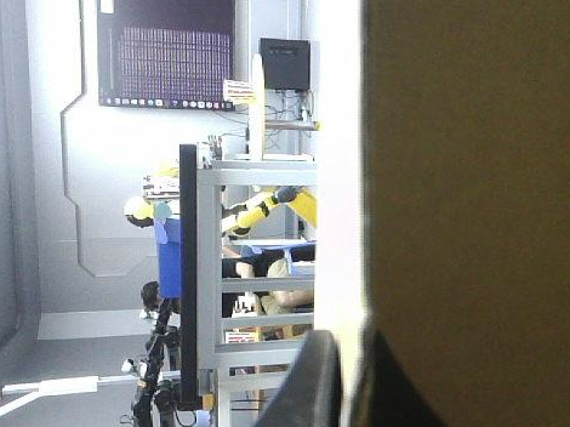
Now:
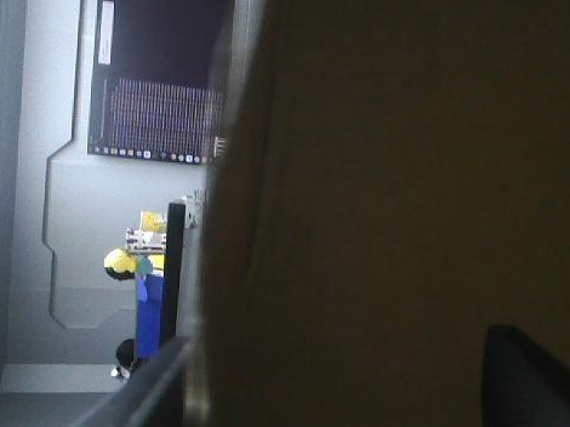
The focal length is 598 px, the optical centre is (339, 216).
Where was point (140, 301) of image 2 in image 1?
[160, 244]
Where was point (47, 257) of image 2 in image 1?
[71, 210]
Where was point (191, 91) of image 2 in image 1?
[196, 35]
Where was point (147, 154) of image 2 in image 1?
[159, 103]
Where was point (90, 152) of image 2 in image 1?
[102, 103]
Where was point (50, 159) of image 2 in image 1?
[63, 113]
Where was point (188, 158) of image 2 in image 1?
[200, 104]
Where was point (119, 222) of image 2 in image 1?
[137, 171]
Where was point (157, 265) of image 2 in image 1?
[175, 209]
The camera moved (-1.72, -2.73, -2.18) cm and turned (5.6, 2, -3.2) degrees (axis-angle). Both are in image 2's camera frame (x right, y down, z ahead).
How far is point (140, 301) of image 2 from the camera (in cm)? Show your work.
Same point in image 1: (160, 244)
Lens distortion: small
Without the rotation = (160, 244) rotated by (-5.6, -2, 3.2) degrees = (132, 293)
Shift in x = 132 - 140 = -8 px, too small to triangulate
Depth by eye ≈ 198.1 cm
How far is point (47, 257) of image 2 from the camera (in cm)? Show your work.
Same point in image 1: (71, 210)
Lens distortion: small
Without the rotation = (71, 210) rotated by (-5.6, -2, 3.2) degrees = (44, 253)
Shift in y = 253 - 257 = -4 px, too small to triangulate
Depth by eye ≈ 437.9 cm
